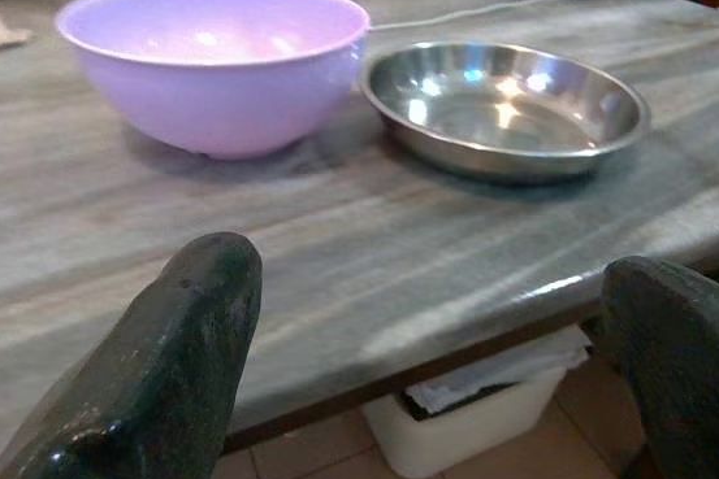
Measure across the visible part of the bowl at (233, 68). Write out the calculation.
True span ≈ 11.9 cm
Opposite edges: (79, 61), (357, 74)
Span in pixels = √((357 - 79)² + (74 - 61)²) = 278 px
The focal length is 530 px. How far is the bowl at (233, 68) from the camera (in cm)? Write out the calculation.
Distance from the camera = focal length × true span / span in pixels = 530 × 11.9 / 278 = 22.7 cm
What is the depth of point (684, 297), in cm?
7.7
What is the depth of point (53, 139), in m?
0.277
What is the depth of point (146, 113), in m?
0.223
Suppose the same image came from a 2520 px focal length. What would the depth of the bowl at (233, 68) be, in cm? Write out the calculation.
Distance from the camera = focal length × true span / span in pixels = 2520 × 11.9 / 278 = 107.9 cm
